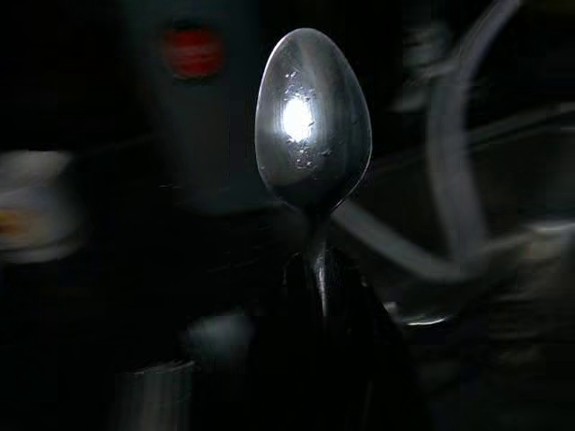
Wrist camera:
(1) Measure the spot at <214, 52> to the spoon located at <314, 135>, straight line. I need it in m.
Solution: 0.212
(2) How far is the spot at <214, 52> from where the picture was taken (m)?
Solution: 0.296
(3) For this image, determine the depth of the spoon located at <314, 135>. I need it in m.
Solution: 0.124
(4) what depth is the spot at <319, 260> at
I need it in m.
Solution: 0.098
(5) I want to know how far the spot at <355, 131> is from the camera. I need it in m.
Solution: 0.126
